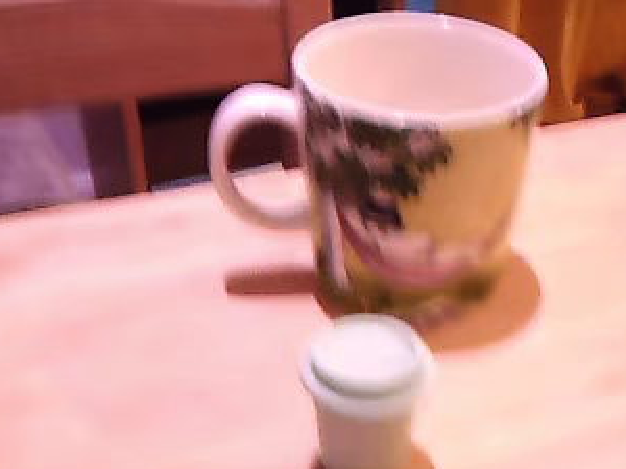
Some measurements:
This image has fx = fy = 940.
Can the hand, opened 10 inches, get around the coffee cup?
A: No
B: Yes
B
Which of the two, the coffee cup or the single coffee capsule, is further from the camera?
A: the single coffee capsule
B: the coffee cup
B
